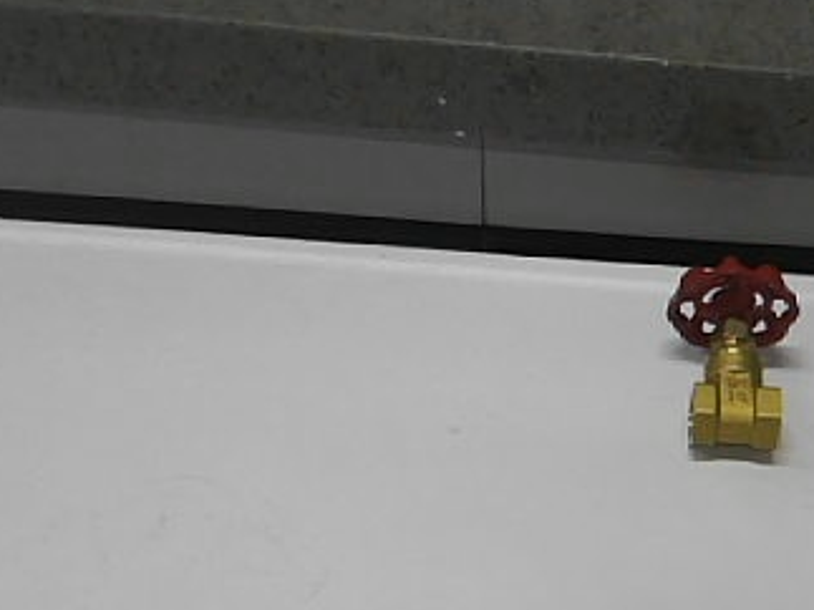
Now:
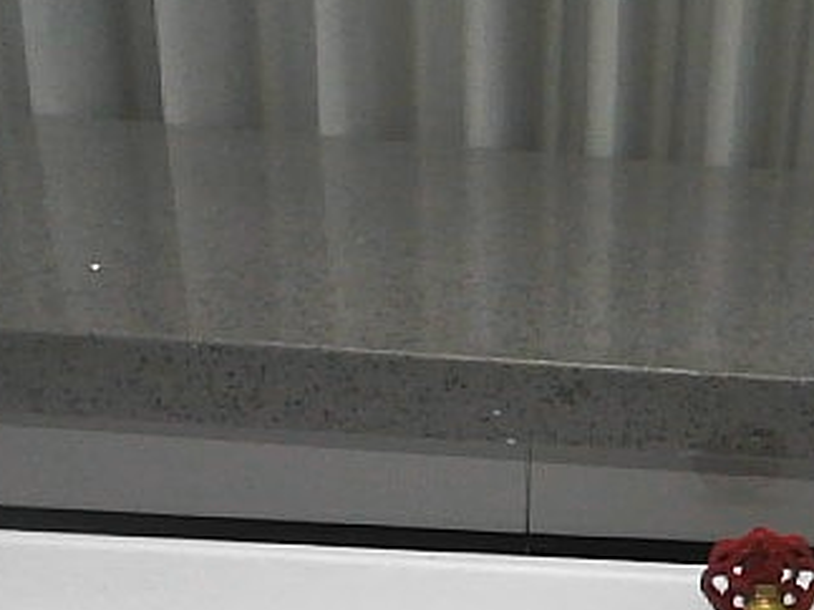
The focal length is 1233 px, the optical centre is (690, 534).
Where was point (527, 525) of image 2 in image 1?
[481, 216]
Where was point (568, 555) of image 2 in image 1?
[529, 250]
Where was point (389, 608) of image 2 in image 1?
[338, 326]
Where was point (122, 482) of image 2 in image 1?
[33, 163]
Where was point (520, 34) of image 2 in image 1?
out of view
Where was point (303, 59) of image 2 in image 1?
out of view
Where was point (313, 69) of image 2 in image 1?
out of view
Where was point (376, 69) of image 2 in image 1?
out of view
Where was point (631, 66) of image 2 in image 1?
out of view
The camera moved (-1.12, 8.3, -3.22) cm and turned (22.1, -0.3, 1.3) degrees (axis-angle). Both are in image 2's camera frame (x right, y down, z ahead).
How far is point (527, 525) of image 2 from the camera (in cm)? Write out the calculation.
Same point in image 1: (481, 216)
Lens distortion: small
With the camera's turn undone = (481, 216) rotated by (-22.1, 0.3, -1.3) degrees = (491, 704)
Disparity in y = 704 − 525 = 179 px
Pixels from centre = 704 − 534 = 170 px
Depth = (focal length × move down − pixels from centre × move ahead) ÷ disparity = (1233 × 8.3 − 170 × (-3.22)) ÷ 179 = (10233.9 − (-547.4)) ÷ 179 = 10781.3 ÷ 179 = 60.2 cm
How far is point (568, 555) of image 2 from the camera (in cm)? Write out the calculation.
Same point in image 1: (529, 250)
Lens distortion: small
With the camera's turn undone = (529, 250) rotated by (-22.1, 0.3, -1.3) degrees = (537, 736)
Disparity in y = 736 − 555 = 181 px
Pixels from centre = 736 − 534 = 202 px
Depth = (focal length × move down − pixels from centre × move ahead) ÷ disparity = (1233 × 8.3 − 202 × (-3.22)) ÷ 181 = (10233.9 − (-650.44)) ÷ 181 = 10884.34 ÷ 181 = 60.1 cm
